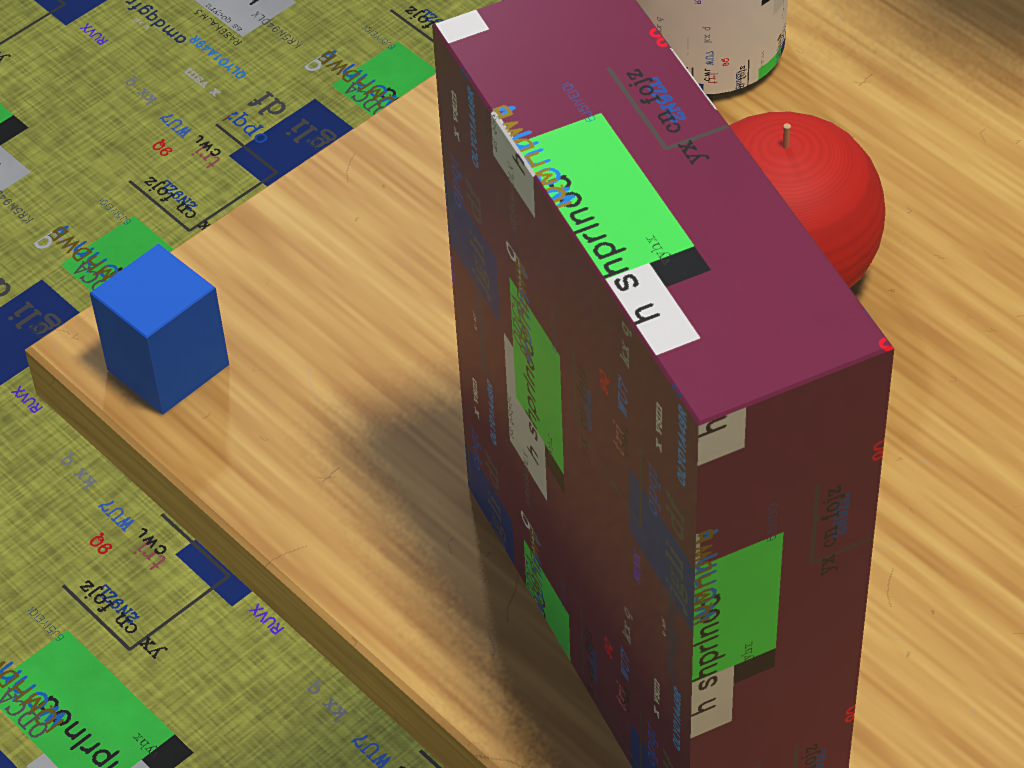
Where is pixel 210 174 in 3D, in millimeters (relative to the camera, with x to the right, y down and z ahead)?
(-248, -172, 2290)

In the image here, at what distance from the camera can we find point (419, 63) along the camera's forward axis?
7.756ft

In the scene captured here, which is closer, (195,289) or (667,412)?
(667,412)

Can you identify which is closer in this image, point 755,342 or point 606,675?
point 755,342

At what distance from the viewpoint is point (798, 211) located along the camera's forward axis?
0.975 metres

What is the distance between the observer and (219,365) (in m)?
1.014

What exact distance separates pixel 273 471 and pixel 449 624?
0.303 feet

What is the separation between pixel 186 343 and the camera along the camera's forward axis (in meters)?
0.991

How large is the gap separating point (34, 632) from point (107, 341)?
1040 mm

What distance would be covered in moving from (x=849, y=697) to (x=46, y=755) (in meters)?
1.180

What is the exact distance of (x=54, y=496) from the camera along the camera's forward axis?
208.2 cm

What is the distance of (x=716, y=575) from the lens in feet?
2.511

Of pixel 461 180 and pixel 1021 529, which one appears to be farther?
pixel 1021 529

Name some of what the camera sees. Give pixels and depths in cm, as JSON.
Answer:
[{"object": "block", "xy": [160, 328], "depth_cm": 97.5}]

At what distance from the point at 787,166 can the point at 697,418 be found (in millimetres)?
287

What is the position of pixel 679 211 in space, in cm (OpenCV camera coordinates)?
(4.6, -4.7, 75.7)

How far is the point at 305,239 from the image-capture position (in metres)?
1.058

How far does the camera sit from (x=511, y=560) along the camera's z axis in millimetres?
957
